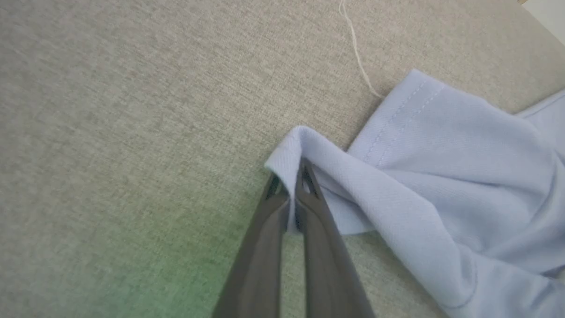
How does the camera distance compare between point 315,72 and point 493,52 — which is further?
point 493,52

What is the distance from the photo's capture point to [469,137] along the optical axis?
0.126m

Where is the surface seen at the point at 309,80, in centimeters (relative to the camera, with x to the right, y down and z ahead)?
(1.3, -4.0, 11.6)

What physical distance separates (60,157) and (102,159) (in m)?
0.015

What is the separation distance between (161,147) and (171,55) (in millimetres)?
42

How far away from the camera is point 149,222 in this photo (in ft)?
0.289

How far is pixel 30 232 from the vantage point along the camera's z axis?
0.079 m

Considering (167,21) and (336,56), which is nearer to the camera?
(167,21)

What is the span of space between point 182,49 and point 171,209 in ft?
0.228

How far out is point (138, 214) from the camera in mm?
87

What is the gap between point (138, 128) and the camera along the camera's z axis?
9.1cm

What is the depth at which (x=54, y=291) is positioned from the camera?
0.080 metres

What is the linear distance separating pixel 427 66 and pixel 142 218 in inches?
6.87

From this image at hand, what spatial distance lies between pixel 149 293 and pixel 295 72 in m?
0.113

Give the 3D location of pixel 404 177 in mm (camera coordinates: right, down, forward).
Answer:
(62, 9, 118)

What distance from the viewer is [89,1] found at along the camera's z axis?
0.309 ft

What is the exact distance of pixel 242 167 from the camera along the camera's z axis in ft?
0.326

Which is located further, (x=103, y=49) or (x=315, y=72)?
(x=315, y=72)

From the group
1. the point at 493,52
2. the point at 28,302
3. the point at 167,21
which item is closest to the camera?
the point at 28,302

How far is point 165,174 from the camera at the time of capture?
0.300 feet

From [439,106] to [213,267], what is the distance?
0.443 ft

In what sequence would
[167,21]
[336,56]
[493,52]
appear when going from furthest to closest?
1. [493,52]
2. [336,56]
3. [167,21]

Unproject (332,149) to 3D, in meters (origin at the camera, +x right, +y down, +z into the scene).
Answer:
(0.022, -0.004, 0.104)
